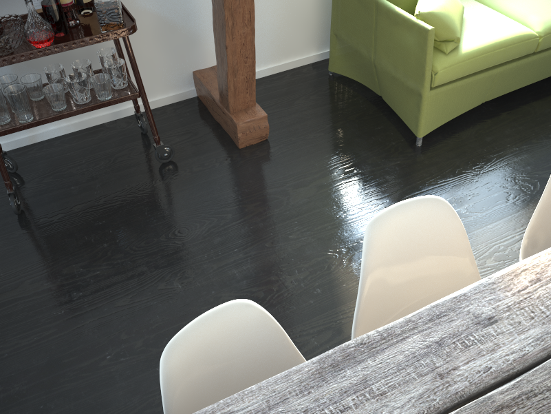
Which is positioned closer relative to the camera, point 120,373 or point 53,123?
point 120,373

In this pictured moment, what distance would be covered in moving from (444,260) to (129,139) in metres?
2.11

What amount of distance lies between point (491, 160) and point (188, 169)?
1495 millimetres

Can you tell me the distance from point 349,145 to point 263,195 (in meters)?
0.57

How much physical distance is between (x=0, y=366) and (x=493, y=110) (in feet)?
8.76

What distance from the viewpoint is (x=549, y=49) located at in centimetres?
317

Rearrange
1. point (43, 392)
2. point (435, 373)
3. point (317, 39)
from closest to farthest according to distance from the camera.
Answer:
point (435, 373) → point (43, 392) → point (317, 39)

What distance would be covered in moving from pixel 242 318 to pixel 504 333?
0.56m

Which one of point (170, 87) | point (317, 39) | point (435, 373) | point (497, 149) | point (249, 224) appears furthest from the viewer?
point (317, 39)

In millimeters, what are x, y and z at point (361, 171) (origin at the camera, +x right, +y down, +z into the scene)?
(419, -174, 2962)

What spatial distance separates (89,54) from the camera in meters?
3.18

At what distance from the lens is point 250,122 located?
3.10 metres

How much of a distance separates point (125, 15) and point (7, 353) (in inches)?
59.3

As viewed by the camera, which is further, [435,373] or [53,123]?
[53,123]

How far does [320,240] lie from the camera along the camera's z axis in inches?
103

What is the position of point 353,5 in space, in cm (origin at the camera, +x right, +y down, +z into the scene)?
(41, -106, 322)

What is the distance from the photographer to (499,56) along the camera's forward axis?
299 cm

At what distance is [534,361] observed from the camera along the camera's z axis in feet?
3.93

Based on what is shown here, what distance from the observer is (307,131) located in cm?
325

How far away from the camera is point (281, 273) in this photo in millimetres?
2481

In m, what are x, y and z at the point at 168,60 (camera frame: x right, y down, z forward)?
(-0.59, -0.80, 3.39)

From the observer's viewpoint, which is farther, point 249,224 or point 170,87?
point 170,87

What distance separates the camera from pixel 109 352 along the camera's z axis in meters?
2.24
